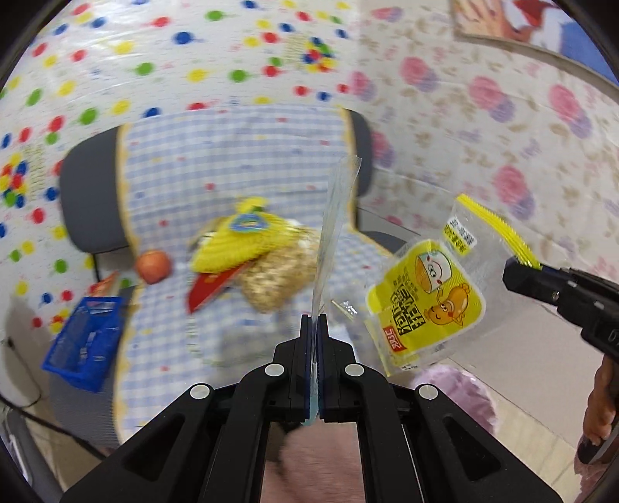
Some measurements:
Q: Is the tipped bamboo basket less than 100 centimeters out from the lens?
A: I can't spot any tipped bamboo basket.
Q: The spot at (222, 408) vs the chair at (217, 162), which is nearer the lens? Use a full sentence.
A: Measured from the camera, the closer of the spot at (222, 408) and the chair at (217, 162) is the spot at (222, 408).
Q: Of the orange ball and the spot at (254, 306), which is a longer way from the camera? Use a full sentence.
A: Of the orange ball and the spot at (254, 306), the one with the larger depth is the orange ball.
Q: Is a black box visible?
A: No
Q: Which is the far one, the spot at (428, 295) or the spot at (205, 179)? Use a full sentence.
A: Comparing the spot at (205, 179) and the spot at (428, 295), the more distant object is the spot at (205, 179).
